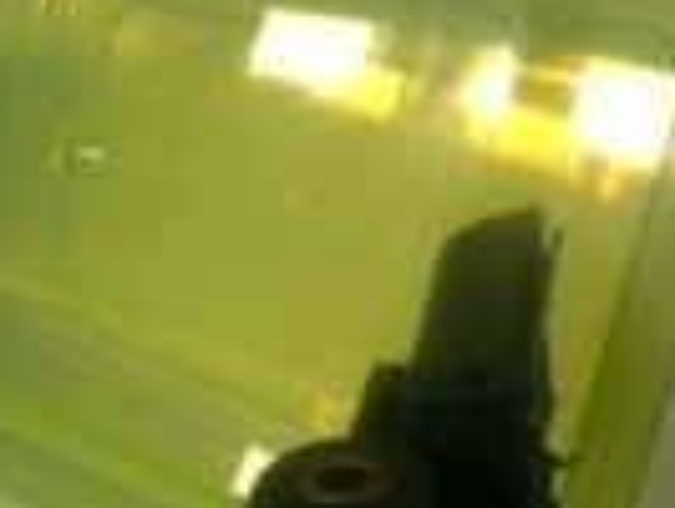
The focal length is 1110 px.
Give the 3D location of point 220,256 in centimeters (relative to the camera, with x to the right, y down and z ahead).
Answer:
(-1.5, 0.0, 15.3)

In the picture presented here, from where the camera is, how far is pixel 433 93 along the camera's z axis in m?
0.132

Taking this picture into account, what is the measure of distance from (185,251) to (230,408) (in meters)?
0.023

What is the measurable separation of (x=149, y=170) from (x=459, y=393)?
9.8 cm

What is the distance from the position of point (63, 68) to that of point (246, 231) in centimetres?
4.2

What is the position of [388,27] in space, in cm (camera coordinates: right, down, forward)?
(0.7, -2.8, 13.7)

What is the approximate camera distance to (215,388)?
0.152m

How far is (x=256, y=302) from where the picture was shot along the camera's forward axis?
14.8 cm

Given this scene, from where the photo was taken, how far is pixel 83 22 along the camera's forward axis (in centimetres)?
17.0

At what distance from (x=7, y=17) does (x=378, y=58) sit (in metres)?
0.065

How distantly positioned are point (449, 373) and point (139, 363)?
0.298ft

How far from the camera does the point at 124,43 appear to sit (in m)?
0.166

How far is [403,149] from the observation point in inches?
5.30

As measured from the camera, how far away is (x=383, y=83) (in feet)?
0.451

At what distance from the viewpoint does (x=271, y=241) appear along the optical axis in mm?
147

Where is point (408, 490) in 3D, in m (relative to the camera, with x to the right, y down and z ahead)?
(0.005, 0.014, 0.067)

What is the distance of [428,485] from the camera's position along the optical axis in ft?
0.222
